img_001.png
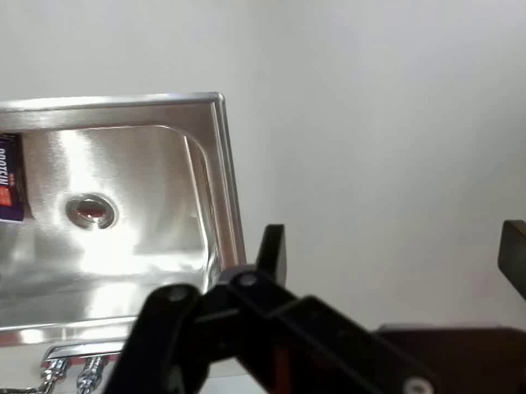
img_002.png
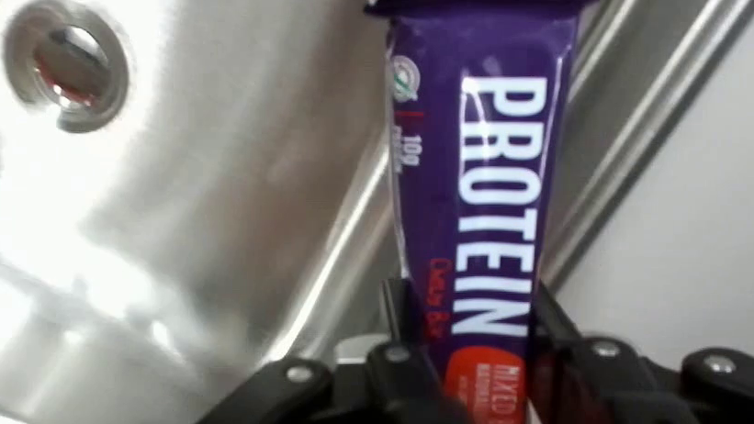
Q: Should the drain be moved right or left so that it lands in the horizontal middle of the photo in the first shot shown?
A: Right.
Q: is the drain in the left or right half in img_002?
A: Left.
